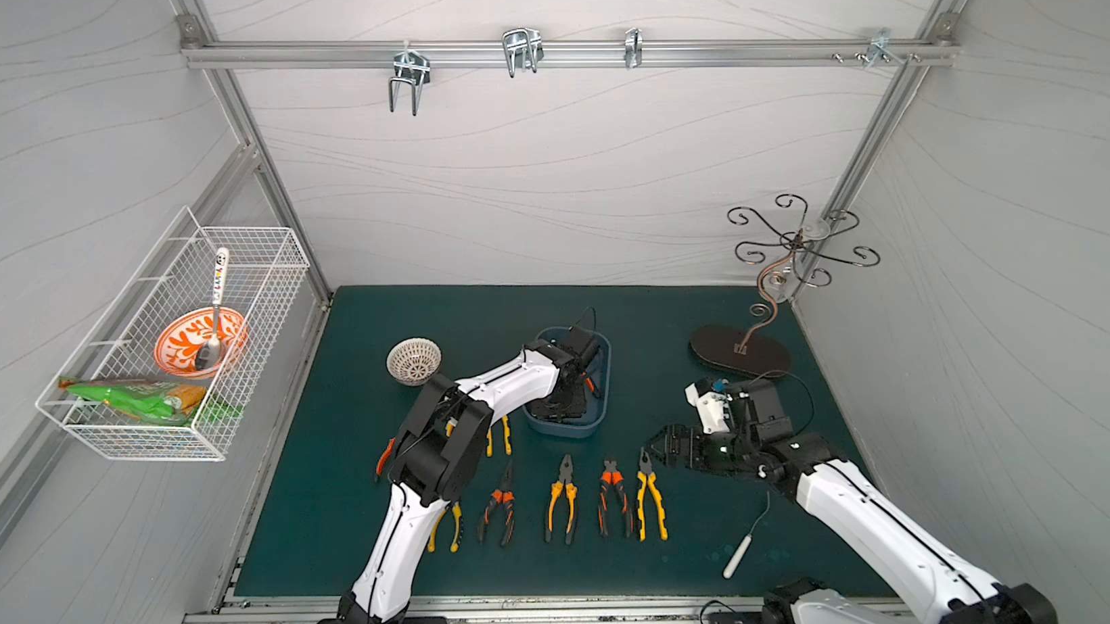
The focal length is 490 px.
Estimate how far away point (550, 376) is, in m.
0.73
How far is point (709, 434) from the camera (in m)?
0.75
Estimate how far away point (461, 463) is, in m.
0.57
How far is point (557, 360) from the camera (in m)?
0.75
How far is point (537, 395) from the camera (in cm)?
72.8
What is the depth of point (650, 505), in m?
0.89
